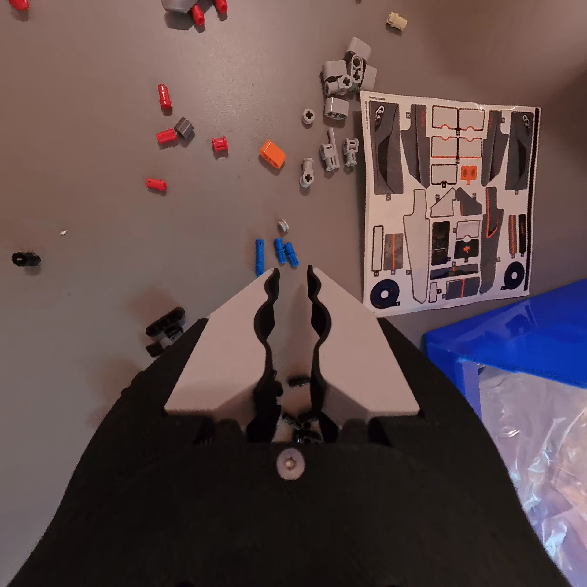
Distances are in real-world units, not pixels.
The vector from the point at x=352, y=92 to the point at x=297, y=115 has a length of 41 millimetres.
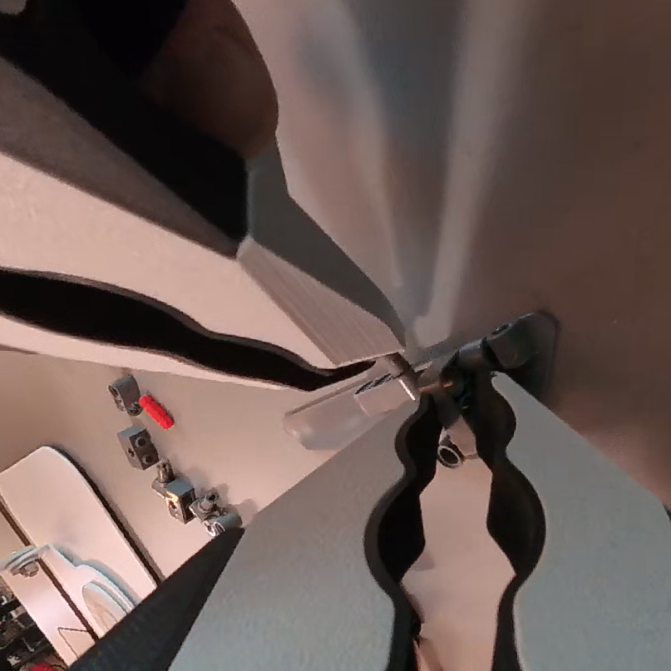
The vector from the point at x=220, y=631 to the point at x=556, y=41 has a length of 103 millimetres.
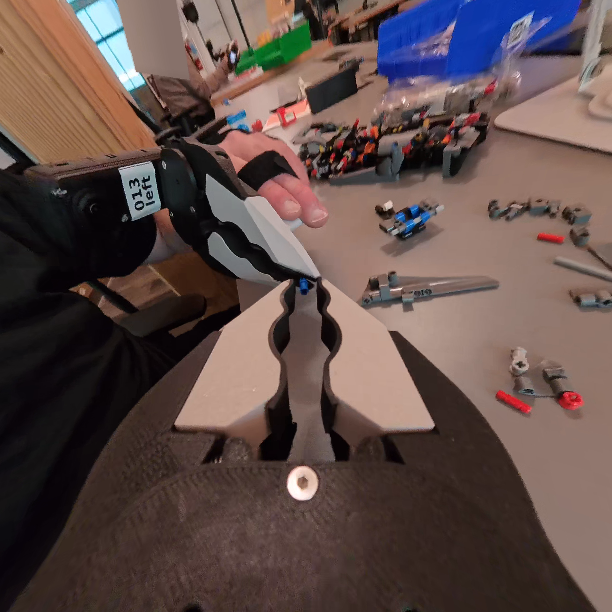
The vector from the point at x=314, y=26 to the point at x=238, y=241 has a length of 4720 millimetres.
